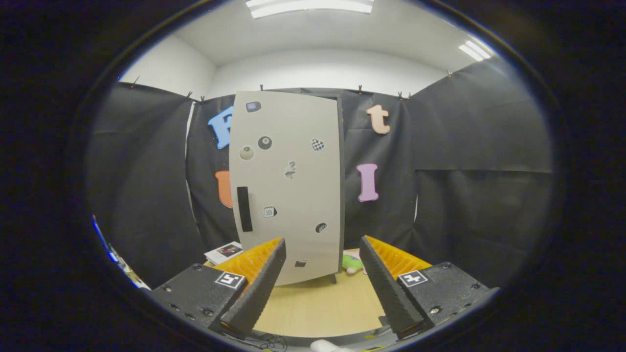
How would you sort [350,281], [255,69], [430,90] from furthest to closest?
1. [255,69]
2. [430,90]
3. [350,281]

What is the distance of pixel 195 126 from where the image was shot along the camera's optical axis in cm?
91.9

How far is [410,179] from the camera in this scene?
1049 millimetres

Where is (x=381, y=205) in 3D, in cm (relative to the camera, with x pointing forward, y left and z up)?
(105.1, -45.6, -22.6)

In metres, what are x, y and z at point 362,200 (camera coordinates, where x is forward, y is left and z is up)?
(1.042, -0.305, -0.174)

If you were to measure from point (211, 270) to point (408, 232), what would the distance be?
1.343m

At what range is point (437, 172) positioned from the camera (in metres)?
0.858

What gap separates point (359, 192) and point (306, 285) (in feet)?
2.444

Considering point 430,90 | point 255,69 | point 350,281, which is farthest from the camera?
point 255,69

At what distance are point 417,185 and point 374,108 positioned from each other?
29.82 inches

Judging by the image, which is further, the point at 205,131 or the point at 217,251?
the point at 205,131

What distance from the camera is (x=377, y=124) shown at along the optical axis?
3.423 ft

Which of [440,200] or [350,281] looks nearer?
[350,281]

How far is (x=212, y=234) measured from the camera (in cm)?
94.5

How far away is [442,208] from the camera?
0.811 metres

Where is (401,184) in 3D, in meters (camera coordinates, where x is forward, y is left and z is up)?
(1.051, -0.624, -0.051)

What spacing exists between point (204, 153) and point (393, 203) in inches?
58.18

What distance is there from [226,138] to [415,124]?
4.776 feet

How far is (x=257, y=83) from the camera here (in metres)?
1.046

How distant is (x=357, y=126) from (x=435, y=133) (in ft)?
1.952

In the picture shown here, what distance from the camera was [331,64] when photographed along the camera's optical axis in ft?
3.500

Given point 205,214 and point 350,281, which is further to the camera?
point 205,214

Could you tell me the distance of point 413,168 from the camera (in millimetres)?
1054
